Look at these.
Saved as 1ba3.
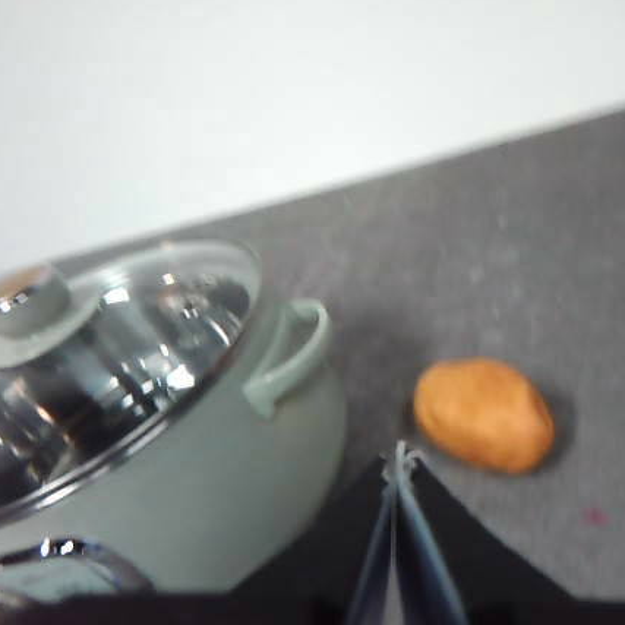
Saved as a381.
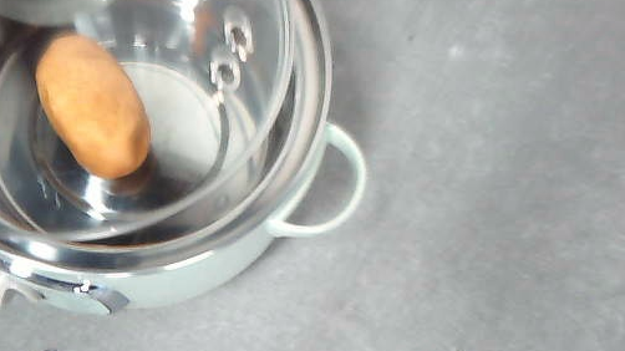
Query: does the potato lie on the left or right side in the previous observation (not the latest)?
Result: right
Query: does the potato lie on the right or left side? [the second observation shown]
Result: left
